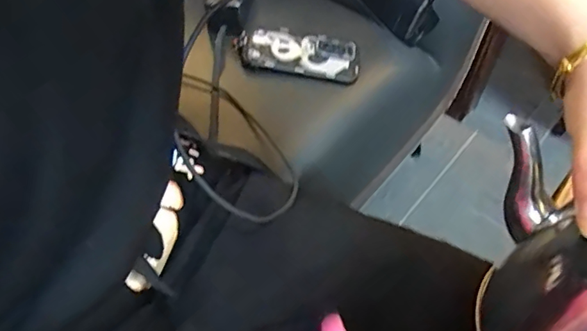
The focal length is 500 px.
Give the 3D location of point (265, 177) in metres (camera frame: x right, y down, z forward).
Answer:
(-0.028, 0.012, 0.505)

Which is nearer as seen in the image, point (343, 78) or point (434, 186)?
point (343, 78)

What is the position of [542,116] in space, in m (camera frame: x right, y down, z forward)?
(0.599, -0.118, 1.193)

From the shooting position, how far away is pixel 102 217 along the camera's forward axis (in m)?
0.322

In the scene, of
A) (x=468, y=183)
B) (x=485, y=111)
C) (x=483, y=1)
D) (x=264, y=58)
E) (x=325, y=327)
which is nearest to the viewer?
(x=325, y=327)

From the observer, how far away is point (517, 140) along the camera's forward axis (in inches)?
10.80

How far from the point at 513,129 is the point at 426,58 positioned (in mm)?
554

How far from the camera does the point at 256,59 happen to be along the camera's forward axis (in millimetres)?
683

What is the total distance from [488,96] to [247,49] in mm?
783

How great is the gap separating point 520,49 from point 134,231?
111.2 centimetres

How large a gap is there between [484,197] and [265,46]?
644mm

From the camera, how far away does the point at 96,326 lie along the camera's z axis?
1.198ft

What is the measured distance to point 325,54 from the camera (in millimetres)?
700

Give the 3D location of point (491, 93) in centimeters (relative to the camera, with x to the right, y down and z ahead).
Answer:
(49.8, -18.0, 124.8)

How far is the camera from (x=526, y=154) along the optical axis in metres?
0.275

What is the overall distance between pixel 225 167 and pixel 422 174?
75.3cm

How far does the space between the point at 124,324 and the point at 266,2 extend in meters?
0.566

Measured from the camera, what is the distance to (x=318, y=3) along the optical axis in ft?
2.704

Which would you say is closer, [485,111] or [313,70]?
[313,70]

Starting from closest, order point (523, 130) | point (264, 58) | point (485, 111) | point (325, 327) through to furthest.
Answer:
point (325, 327)
point (523, 130)
point (264, 58)
point (485, 111)

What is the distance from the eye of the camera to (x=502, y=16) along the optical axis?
30.9 cm

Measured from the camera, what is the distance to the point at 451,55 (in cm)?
77.6

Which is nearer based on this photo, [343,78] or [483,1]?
[483,1]
